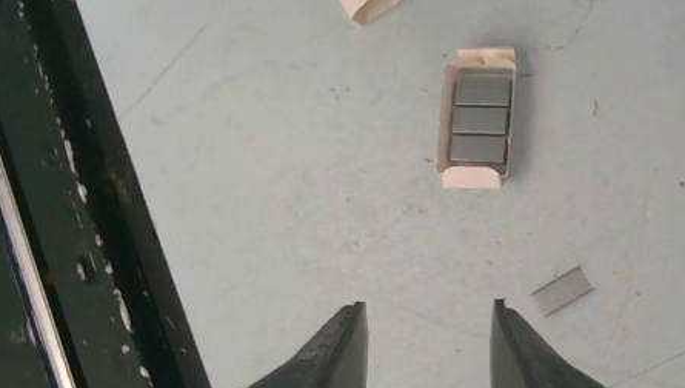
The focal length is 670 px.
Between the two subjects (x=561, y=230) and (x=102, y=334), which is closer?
(x=561, y=230)

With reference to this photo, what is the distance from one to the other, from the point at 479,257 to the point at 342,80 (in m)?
0.118

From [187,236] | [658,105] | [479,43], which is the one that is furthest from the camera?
[187,236]

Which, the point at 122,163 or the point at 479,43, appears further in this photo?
the point at 122,163

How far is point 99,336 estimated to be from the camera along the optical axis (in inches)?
15.53

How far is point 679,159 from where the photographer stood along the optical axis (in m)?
0.288

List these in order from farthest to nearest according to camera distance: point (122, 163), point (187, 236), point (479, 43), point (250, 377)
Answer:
1. point (122, 163)
2. point (187, 236)
3. point (250, 377)
4. point (479, 43)

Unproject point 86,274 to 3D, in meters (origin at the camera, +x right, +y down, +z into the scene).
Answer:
(-0.146, 0.048, 0.403)

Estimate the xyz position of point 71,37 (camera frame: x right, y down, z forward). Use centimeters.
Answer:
(-16.2, -9.4, 43.5)

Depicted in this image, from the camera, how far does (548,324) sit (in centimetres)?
30.2

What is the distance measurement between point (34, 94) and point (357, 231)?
223 mm

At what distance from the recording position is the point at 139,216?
40.8 cm

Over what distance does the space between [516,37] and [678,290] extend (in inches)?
5.64

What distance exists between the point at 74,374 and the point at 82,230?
0.084 metres

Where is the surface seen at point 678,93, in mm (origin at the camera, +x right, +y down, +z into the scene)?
(154, -47, 292)

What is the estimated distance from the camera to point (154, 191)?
0.392m

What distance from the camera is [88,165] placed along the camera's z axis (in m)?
0.416

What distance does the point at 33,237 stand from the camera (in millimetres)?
422

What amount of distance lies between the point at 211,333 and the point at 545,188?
7.68 inches

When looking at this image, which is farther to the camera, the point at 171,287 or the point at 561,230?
the point at 171,287

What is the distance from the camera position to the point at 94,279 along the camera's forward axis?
1.313 feet

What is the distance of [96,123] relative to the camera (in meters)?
0.423

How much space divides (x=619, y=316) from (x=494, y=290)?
2.35 inches
